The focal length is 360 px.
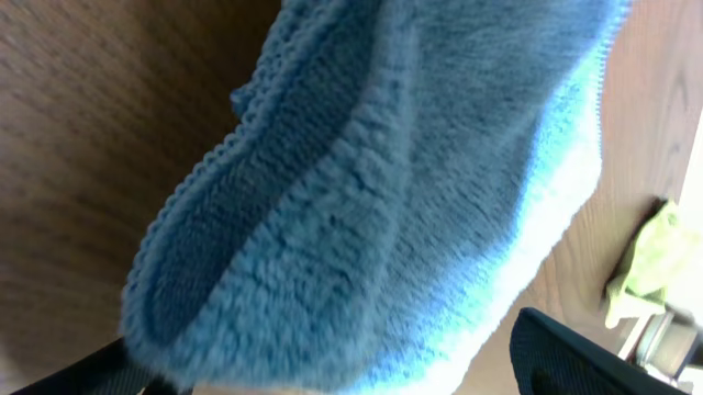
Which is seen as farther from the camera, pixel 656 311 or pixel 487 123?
pixel 656 311

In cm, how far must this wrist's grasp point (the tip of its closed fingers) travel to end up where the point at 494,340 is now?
22.9

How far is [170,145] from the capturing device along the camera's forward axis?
82 mm

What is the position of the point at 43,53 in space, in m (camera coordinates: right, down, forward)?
(-0.056, -0.026, 0.063)

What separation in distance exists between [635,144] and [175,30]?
38.2cm

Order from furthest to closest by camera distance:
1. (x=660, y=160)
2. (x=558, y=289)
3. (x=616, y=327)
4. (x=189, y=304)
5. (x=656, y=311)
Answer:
(x=616, y=327) → (x=656, y=311) → (x=660, y=160) → (x=558, y=289) → (x=189, y=304)

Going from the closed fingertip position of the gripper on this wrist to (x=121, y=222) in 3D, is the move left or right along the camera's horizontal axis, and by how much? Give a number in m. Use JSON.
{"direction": "left", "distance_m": 0.052}

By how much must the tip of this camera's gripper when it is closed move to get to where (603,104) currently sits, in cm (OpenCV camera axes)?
(16.9, -9.7, 14.2)

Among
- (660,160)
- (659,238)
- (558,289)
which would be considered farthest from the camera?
(659,238)

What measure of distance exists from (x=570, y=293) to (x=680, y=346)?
1.083 meters

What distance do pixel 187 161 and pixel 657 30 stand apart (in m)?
0.323

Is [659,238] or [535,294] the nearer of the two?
[535,294]

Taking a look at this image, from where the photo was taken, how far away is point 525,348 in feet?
0.289

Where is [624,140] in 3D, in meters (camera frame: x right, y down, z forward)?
(0.226, -0.048, 0.295)

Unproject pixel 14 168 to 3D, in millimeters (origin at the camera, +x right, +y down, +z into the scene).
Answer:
(-64, -6, 67)

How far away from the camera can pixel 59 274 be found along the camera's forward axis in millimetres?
78

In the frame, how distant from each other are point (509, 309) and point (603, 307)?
0.381m

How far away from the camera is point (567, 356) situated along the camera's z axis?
0.071 meters

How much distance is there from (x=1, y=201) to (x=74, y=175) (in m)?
0.012

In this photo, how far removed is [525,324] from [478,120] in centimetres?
5.2

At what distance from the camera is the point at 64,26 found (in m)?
0.064

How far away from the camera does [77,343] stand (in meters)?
0.086

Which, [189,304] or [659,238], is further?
[659,238]

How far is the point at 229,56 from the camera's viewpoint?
0.270 ft

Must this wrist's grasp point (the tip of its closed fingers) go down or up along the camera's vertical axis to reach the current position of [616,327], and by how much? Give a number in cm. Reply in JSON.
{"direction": "down", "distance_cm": 21.7}

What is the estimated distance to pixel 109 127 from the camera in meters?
0.073

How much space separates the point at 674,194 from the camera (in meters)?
0.579
